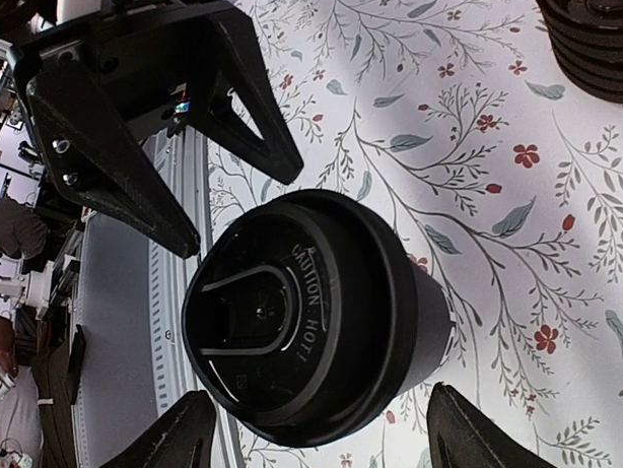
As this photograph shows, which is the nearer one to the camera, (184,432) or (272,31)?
(184,432)

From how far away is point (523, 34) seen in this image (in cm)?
18.7

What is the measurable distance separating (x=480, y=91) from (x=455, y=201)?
0.267 ft

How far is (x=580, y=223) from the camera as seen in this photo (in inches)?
5.71

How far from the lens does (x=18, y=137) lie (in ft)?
9.194

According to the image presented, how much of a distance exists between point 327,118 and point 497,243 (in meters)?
0.179

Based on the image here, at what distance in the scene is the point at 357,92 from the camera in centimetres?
27.3

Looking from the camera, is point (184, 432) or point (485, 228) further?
point (485, 228)

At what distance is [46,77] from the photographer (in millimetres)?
80

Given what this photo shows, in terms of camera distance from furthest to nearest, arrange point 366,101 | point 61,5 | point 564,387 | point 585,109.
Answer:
point 366,101, point 585,109, point 564,387, point 61,5

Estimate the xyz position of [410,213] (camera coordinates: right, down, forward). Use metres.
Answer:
(0.063, -0.013, 0.214)

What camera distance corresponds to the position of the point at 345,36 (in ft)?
1.000

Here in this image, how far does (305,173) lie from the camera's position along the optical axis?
28.4 cm

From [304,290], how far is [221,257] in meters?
0.039

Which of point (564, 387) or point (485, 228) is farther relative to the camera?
point (485, 228)

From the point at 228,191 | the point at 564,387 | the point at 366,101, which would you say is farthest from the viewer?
the point at 228,191

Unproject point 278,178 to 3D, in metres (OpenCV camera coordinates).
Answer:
(-0.014, -0.024, 0.149)

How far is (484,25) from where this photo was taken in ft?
0.687

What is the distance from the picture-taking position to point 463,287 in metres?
0.180

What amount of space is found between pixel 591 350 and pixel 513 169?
0.111m

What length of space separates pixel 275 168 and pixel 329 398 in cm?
9.7

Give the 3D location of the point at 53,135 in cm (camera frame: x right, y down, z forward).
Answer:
(-8.8, -3.3, 9.2)

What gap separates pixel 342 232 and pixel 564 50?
16.3 cm
